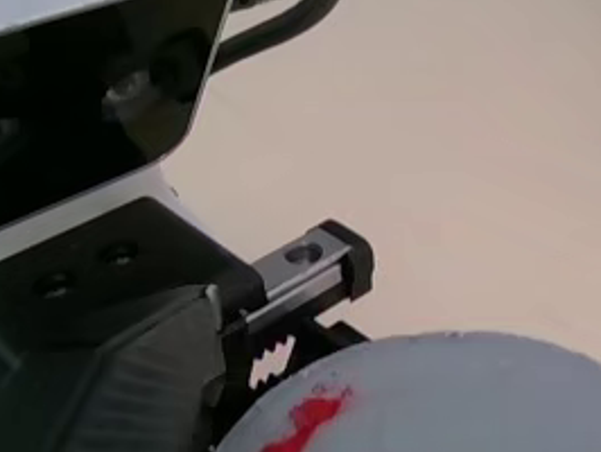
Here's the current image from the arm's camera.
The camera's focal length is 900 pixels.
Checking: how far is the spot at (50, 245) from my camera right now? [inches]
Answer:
5.6
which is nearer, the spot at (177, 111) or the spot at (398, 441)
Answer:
spot at (398, 441)
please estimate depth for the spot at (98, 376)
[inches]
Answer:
2.9
